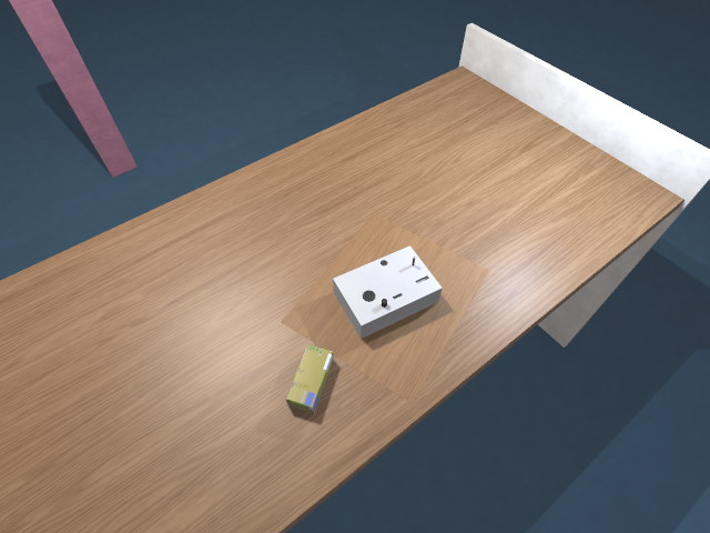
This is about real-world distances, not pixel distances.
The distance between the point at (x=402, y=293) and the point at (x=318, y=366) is 20 cm.
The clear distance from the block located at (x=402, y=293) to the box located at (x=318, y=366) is 6 cm.
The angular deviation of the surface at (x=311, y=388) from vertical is 89 deg.
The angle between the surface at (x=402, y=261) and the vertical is 90 deg.
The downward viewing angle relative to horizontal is 54 deg.
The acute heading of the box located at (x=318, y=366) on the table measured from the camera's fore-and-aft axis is 17 deg.
